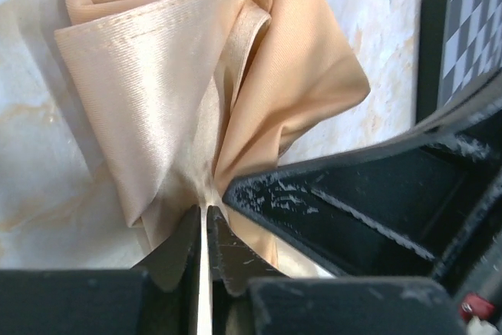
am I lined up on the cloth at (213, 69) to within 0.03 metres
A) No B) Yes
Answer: A) No
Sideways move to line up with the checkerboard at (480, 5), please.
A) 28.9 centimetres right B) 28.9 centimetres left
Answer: A) 28.9 centimetres right
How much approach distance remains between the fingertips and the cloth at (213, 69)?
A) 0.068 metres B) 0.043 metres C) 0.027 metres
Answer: C) 0.027 metres
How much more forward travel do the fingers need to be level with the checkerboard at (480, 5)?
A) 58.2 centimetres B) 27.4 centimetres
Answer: B) 27.4 centimetres
